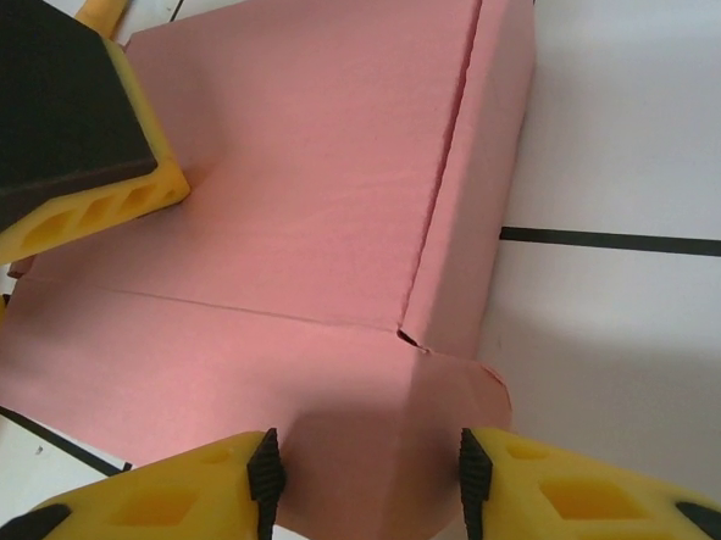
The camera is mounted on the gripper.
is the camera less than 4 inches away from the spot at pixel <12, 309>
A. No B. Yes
A.

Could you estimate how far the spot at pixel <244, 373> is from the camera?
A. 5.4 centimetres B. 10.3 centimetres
B.

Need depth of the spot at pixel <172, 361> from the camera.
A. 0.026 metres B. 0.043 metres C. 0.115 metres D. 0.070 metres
C.

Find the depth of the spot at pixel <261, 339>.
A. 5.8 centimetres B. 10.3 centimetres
B.

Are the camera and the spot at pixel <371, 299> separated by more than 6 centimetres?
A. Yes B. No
A.

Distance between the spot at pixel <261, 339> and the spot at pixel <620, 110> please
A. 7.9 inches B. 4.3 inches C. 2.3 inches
B.

